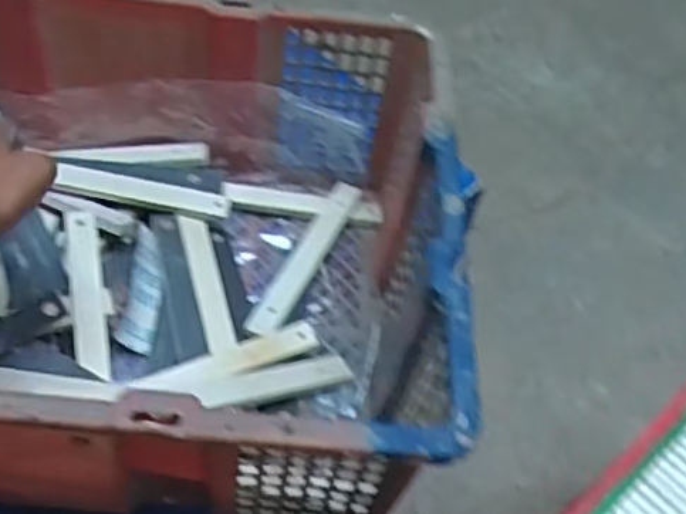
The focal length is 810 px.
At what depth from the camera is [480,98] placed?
4.128 feet

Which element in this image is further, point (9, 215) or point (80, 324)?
point (80, 324)

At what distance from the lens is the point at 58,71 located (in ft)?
2.075

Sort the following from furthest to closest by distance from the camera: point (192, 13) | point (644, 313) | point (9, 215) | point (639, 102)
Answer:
point (639, 102), point (644, 313), point (192, 13), point (9, 215)

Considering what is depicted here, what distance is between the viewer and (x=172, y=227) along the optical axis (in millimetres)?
624

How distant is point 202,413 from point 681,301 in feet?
2.763

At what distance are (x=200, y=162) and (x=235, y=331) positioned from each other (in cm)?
15.3

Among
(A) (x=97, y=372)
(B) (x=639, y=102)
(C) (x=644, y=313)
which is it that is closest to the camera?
(A) (x=97, y=372)

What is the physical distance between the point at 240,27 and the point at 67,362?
10.63 inches

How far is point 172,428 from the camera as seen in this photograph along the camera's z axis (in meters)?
0.377

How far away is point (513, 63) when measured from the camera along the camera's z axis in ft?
4.341

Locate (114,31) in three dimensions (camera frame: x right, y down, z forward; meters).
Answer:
(-0.172, -0.169, 0.601)

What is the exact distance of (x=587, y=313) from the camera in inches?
40.76

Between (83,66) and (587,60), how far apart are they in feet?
3.121

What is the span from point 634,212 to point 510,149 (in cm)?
19.6

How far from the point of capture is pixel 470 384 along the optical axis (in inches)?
16.22

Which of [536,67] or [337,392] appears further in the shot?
[536,67]

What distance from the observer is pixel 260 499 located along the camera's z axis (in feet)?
1.560

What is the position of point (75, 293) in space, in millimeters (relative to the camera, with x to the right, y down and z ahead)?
(-181, 25, 541)

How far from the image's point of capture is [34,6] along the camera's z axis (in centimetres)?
58.3

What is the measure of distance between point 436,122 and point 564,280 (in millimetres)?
596

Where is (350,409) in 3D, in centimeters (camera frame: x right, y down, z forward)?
(0.5, 10.7, 56.8)

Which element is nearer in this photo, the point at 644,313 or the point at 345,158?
the point at 345,158
